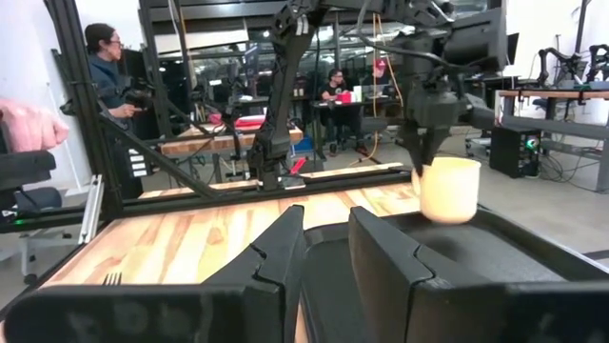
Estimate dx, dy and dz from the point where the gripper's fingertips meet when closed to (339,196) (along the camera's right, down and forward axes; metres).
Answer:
(0.072, 0.040, 0.620)

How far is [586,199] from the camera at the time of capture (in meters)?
2.488

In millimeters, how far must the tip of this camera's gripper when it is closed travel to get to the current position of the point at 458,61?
392

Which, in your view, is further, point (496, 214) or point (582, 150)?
point (582, 150)

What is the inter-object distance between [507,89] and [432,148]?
378.4cm

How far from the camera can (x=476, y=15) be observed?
38.9cm

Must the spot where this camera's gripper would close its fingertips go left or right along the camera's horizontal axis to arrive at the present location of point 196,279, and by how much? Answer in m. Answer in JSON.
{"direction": "left", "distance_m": 0.167}

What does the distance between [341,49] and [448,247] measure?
13.812 feet

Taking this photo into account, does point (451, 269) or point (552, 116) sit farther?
point (552, 116)

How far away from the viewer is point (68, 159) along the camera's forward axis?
3519 mm

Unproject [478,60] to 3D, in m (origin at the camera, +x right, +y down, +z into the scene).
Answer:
(0.221, -0.141, 0.390)

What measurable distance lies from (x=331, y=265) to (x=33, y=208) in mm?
748

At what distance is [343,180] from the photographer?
2.593ft

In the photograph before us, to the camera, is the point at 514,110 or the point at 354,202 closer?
the point at 354,202

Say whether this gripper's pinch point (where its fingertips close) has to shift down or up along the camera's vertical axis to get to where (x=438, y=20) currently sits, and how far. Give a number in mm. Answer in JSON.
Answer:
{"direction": "up", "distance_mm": 222}

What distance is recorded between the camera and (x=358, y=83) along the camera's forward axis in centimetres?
432.4

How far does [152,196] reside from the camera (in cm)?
80.5

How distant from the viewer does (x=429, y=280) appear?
0.060 metres

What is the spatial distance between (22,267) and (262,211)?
2.567 m

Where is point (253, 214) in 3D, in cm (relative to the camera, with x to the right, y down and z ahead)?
(-10.8, 9.2, 66.1)

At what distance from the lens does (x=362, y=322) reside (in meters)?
0.341

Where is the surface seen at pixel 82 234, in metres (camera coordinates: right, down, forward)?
(-0.440, 0.125, 0.606)

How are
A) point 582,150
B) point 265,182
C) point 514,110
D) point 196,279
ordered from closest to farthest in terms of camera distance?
point 196,279 → point 265,182 → point 582,150 → point 514,110

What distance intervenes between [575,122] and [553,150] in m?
0.351

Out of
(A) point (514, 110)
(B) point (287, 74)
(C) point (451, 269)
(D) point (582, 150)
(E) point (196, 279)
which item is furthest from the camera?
(A) point (514, 110)

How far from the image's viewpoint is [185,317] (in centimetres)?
3.4

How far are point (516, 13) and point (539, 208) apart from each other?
236.2 cm
